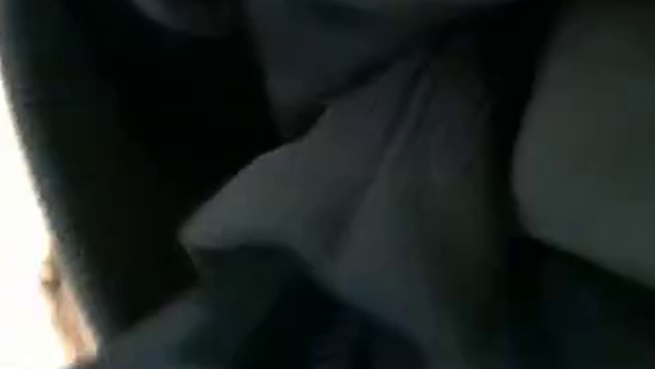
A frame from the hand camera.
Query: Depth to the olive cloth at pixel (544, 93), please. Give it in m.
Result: 0.079 m
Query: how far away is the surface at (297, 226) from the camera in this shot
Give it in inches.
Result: 3.4 in
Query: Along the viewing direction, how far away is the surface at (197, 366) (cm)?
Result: 6.2 cm
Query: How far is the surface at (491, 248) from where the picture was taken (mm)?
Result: 88 mm
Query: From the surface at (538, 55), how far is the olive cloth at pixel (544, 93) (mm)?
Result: 6 mm
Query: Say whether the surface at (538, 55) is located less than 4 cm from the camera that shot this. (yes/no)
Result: no
